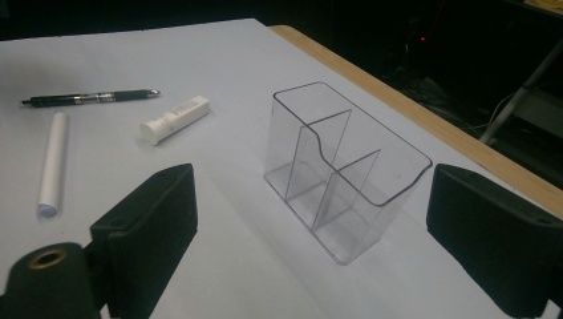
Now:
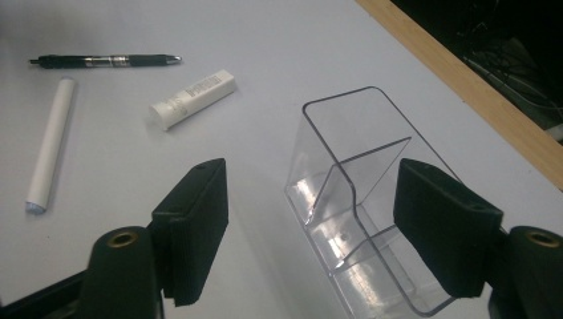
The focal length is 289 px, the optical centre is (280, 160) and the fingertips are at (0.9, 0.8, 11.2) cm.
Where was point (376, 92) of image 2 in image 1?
[323, 85]
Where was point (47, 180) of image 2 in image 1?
[55, 188]
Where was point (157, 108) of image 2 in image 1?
[149, 124]
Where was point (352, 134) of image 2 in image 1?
[312, 109]
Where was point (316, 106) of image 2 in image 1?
[283, 94]
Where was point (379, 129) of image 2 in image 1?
[329, 109]
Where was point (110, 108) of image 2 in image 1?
[103, 132]
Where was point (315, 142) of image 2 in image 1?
[286, 116]
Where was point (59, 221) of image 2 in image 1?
[70, 220]
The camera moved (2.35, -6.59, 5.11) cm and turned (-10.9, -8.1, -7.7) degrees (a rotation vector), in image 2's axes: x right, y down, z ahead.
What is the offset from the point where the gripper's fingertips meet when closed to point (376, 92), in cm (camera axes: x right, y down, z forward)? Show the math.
Same point in image 1: (323, 85)
Lens distortion: small
Corrected for the turn = (323, 85) rotated by (10.9, 8.1, 7.7) degrees = (386, 29)
Shift in y = 29 - 92 = -63 px
Pixels from centre = 29 - 160 = -131 px
Depth = (focal length * move down - pixels from centre * move ahead) / shift = (289 * (-6.59) - (-131) * 5.11) / (-63) = (-1904.51 - (-669.41)) / (-63) = -1235.1 / (-63) = 19.6 cm
Right of the camera = (x - centre x) * depth / focal length = (376 - 280) * 19.6 / 289 = 6.5 cm
Down from the camera = (y - centre y) * depth / focal length = (92 - 160) * 19.6 / 289 = -4.6 cm
Offset = (right, down, depth) - fingertips = (6.5, -4.6, 19.6) - (0.9, 0.8, 11.2) = (5.6, -5.4, 8.4) cm
Between the fingers? no
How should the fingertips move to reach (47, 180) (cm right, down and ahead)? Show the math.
Same point in image 1: (55, 188)
Lens distortion: small
Corrected for the turn = (55, 188) rotated by (10.9, 8.1, 7.7) degrees = (115, 108)
Shift in y = 108 - 180 = -72 px
Pixels from centre = 108 - 160 = -52 px
Depth = (focal length * move down - pixels from centre * move ahead) / shift = (289 * (-6.59) - (-52) * 5.11) / (-72) = (-1904.51 - (-265.72)) / (-72) = -1638.79 / (-72) = 22.8 cm
Right of the camera ~ -18.7 cm
Down from the camera ~ 1.6 cm
Offset = (right, down, depth) - fingertips = (-18.7, 1.6, 22.8) - (0.9, 0.8, 11.2) = (-19.6, 0.8, 11.6) cm
Between the fingers? no
